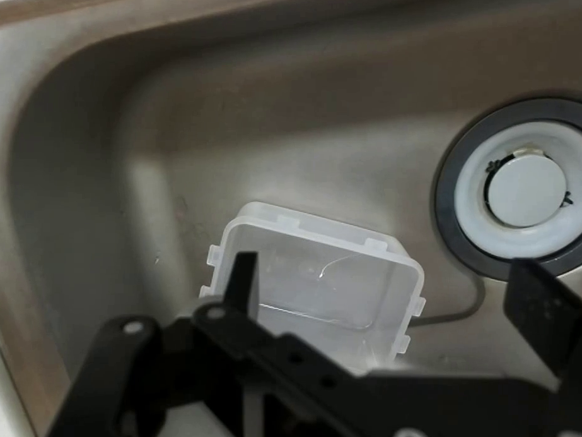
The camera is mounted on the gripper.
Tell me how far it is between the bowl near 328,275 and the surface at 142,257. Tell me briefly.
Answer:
Somewhere around 18.5 cm.
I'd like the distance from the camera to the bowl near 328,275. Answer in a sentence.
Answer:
It's 47.4 cm away.
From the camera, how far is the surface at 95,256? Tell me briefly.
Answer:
Looks like 38.6 cm.
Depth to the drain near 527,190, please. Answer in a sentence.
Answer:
I'd say 46.0 cm.
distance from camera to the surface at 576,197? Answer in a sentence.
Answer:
The camera is 46.1 cm from the surface at 576,197.
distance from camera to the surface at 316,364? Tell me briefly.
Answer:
Approximately 8.9 cm.
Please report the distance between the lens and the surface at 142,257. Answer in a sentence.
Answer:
The camera is 45.5 cm from the surface at 142,257.
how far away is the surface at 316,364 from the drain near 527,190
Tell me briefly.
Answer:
~44.1 cm
